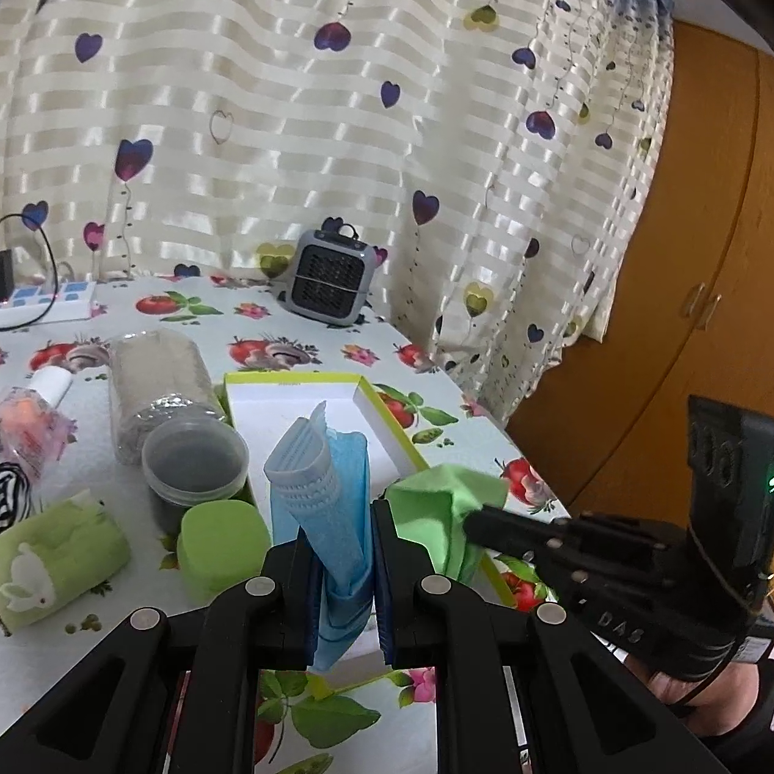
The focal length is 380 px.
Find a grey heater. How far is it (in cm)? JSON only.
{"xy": [335, 281], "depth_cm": 52.0}
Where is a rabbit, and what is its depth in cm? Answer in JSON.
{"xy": [50, 561], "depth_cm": 15.9}
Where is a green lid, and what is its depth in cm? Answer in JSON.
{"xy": [220, 538], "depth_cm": 18.3}
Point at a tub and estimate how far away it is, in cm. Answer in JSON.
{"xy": [194, 459], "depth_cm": 22.1}
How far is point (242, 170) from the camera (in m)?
0.472
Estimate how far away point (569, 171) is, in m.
0.640
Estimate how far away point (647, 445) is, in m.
0.734
